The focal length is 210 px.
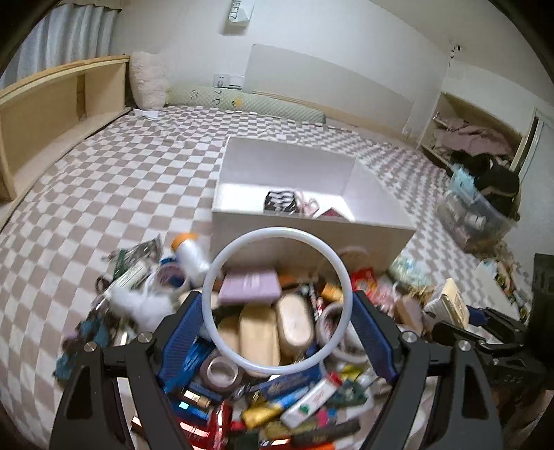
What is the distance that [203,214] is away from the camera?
0.386m

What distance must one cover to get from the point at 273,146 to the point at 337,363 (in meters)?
0.417

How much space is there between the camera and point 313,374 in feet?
0.643

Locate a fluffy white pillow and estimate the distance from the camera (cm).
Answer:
[149,84], 63.8 cm

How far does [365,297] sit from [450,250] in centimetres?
62.6

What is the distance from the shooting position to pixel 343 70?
937 millimetres

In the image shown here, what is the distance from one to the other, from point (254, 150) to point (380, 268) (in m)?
0.346

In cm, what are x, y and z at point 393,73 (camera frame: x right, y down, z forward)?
(77.9, -108.1, 92.5)

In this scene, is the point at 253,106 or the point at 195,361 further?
the point at 253,106

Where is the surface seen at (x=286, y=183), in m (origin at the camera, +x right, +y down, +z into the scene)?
(0.027, -0.129, 0.498)

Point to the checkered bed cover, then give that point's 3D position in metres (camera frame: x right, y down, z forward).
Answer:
[114, 180], at (-0.375, -0.134, 0.382)

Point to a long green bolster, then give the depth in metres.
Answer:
(249,104), 0.954 metres

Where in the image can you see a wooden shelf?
(51,104)

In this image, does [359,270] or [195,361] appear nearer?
[195,361]

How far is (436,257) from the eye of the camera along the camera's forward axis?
444 mm

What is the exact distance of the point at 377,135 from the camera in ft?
3.928

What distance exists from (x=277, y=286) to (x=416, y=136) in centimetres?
176.3

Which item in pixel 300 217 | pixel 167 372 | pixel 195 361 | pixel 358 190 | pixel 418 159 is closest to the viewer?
pixel 167 372

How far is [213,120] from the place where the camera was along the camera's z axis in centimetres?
80.3

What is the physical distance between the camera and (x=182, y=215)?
371mm

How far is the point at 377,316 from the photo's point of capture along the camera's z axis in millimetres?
84
